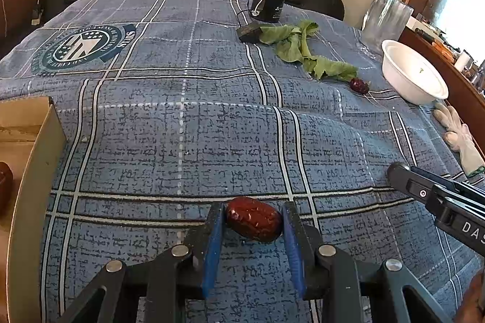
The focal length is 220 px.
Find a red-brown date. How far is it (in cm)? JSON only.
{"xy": [254, 220], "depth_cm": 11.3}
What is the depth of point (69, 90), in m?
0.129
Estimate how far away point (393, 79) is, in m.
0.299
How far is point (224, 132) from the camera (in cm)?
15.6
